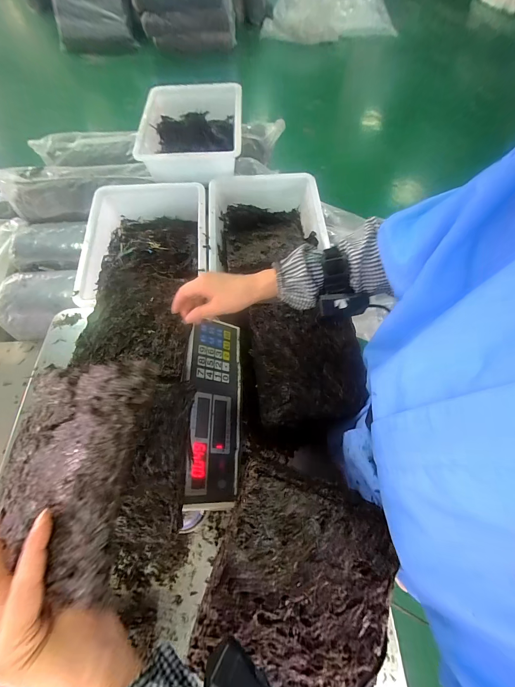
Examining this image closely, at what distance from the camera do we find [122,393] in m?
0.257

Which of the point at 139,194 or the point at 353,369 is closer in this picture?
the point at 353,369

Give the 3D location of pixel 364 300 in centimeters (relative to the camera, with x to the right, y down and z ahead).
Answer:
(14.6, -5.9, 39.7)

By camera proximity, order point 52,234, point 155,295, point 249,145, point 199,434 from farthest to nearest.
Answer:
point 249,145, point 52,234, point 155,295, point 199,434

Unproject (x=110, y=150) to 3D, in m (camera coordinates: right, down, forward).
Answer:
(-0.491, -0.642, 0.935)

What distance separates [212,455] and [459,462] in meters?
0.360

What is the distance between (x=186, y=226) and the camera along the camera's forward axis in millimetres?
787

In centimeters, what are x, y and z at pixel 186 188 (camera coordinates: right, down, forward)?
(-18.5, -40.3, 73.3)

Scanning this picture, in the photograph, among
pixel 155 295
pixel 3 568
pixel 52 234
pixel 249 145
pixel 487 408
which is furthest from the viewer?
pixel 249 145

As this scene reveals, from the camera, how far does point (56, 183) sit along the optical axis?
32.56 inches

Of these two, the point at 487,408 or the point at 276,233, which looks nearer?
the point at 487,408

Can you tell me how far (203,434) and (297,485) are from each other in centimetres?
19.4

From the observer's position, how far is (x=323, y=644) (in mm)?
293

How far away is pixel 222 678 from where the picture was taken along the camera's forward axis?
0.711ft

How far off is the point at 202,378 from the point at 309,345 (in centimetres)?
19.5

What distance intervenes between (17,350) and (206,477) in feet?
2.175

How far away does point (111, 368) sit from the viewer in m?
0.274

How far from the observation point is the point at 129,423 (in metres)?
0.243

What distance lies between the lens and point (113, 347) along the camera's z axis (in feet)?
1.530

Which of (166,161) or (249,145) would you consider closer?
(166,161)

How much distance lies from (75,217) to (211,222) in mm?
467

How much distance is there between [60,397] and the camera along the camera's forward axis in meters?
0.272

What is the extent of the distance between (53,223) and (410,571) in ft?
3.592
